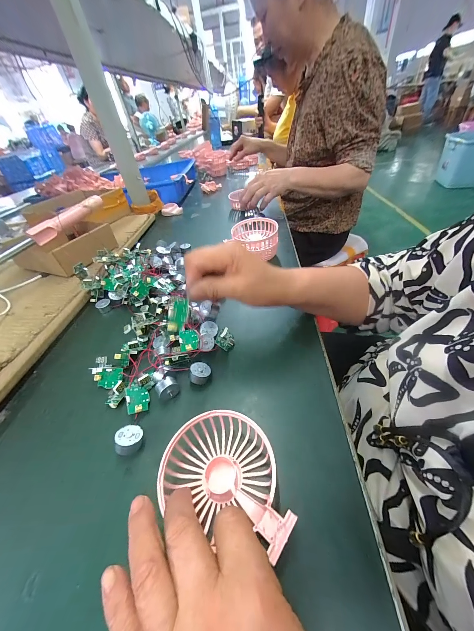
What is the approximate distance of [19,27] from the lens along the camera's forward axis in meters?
0.970

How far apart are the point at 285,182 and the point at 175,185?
1.122 ft

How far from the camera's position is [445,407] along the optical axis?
0.633ft

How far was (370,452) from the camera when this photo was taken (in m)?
0.273

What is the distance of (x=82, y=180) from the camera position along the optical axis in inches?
31.43

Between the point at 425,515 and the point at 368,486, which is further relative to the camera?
the point at 368,486

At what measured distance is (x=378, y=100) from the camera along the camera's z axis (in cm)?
51.4

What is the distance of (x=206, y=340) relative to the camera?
0.965ft

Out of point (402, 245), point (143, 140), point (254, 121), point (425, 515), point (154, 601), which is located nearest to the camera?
point (154, 601)

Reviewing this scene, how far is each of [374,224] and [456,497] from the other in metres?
2.071

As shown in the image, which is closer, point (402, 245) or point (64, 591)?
point (64, 591)

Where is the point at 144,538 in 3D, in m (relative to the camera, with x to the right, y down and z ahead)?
(-0.051, 0.123, 0.125)

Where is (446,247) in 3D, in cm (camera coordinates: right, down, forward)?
(21.4, -7.0, 23.1)

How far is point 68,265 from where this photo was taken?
0.418 m

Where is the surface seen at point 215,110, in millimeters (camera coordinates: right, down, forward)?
(-130, -1230, 1358)

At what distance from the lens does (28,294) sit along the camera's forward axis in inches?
15.81

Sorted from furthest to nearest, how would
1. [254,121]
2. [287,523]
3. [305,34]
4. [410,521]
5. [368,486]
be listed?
1. [254,121]
2. [305,34]
3. [368,486]
4. [410,521]
5. [287,523]

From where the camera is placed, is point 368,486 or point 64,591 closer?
point 64,591

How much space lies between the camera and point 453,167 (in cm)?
180.0

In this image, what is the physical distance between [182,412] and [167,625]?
16.2 cm

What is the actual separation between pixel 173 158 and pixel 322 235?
5.293ft

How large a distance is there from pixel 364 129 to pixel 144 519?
791 millimetres

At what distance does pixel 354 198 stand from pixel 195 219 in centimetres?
52.3
